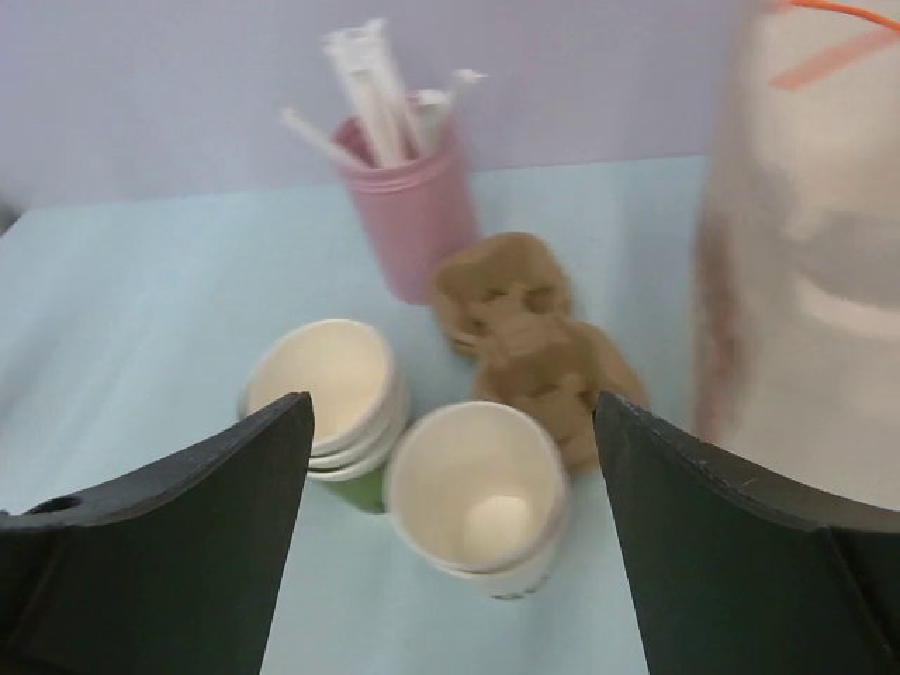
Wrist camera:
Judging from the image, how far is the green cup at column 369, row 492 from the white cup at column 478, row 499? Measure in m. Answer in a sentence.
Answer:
In the real scene, the green cup at column 369, row 492 and the white cup at column 478, row 499 are separated by 0.070 m, point to point.
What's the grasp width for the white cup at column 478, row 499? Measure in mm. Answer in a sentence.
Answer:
Measured across, the white cup at column 478, row 499 comes to 96 mm.
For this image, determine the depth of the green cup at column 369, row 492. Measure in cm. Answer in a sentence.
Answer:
The camera is separated from the green cup at column 369, row 492 by 35.0 cm.
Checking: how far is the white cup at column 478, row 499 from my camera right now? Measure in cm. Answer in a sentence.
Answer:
The distance between the lens and the white cup at column 478, row 499 is 34.1 cm.
